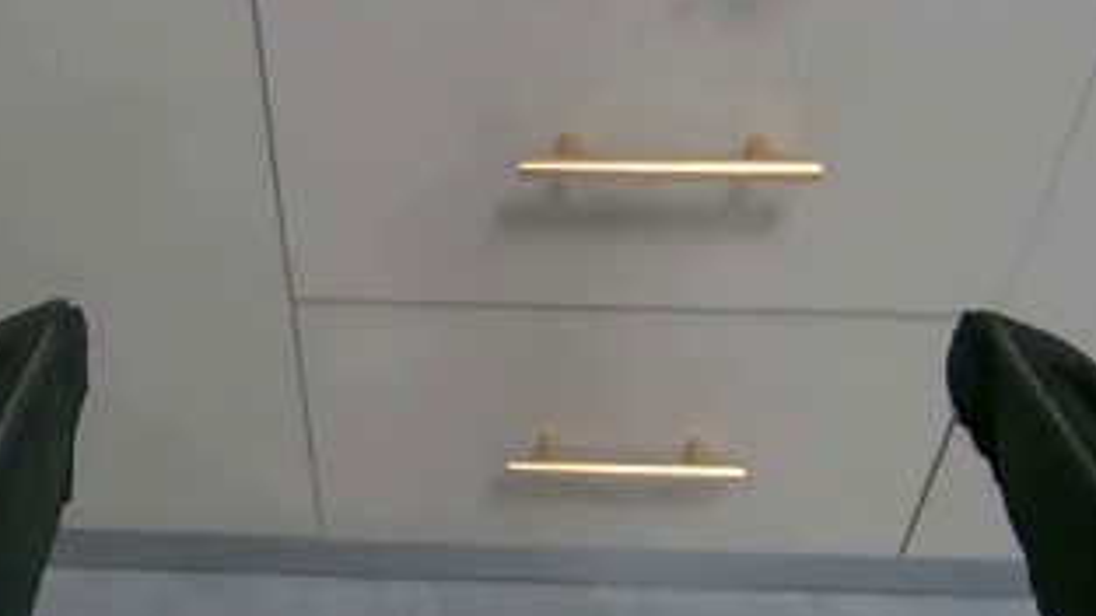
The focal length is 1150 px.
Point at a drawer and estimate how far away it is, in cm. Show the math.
Location: (873, 43)
Opposite edges: (275, 111), (1070, 123)
Apparent size = sqrt((1070 - 275)**2 + (123 - 111)**2) = 795 px
Real size ~ 36.8 cm
Depth = focal length * real size / apparent size = 1150 * 36.8 / 795 = 53.2 cm
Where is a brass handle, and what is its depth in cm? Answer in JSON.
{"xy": [702, 463], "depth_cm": 68.1}
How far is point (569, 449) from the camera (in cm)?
68.2
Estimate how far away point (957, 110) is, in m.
0.522
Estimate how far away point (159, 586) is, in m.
0.791
